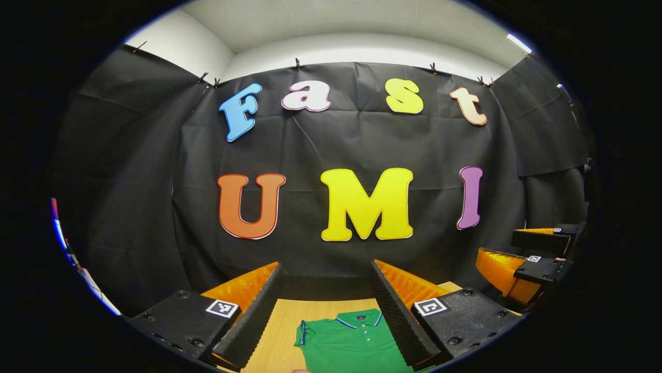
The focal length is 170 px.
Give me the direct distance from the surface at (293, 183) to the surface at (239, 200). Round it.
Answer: about 22 centimeters
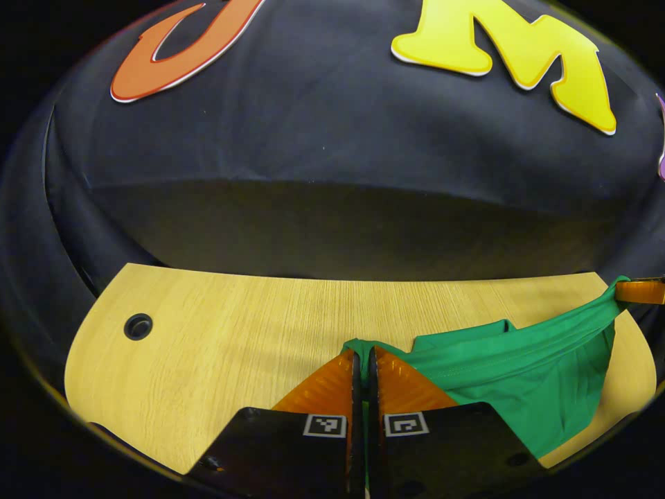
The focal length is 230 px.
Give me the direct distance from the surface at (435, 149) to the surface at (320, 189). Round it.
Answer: about 13 centimeters
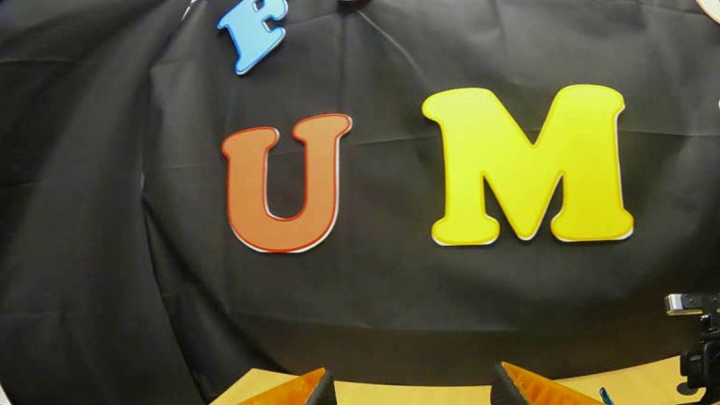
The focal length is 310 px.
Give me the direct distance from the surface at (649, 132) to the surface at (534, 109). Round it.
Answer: about 21 centimeters
